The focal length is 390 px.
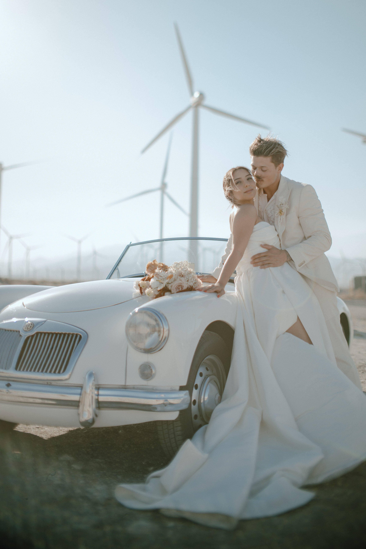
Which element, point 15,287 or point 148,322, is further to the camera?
point 15,287

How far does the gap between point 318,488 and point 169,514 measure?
785mm

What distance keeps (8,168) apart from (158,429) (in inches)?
1007

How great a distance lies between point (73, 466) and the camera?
239cm

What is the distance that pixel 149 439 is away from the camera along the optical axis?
3.08 metres

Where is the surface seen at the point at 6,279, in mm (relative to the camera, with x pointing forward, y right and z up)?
(33812, -15265, -415)

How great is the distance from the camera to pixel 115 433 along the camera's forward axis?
324 centimetres

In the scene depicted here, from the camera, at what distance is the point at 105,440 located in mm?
3021

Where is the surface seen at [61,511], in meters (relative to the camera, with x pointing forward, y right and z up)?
(1.83, -0.57, -1.11)

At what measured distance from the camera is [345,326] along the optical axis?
15.4 feet

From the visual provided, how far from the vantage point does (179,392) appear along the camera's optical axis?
2240 millimetres

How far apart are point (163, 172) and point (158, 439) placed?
1906 centimetres

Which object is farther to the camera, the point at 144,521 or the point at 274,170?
the point at 274,170

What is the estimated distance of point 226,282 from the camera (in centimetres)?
292

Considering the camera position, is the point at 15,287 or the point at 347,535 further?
the point at 15,287

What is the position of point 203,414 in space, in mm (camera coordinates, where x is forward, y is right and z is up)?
(2525, 132, -906)

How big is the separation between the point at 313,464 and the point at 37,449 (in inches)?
70.0

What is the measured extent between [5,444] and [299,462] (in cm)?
197

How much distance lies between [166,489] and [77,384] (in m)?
0.76

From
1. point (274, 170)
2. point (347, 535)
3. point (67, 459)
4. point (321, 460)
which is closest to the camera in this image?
point (347, 535)

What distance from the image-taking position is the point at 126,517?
70.3 inches

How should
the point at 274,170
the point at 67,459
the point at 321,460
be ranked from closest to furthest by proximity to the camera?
the point at 321,460 < the point at 67,459 < the point at 274,170

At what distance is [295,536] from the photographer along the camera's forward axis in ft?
5.16
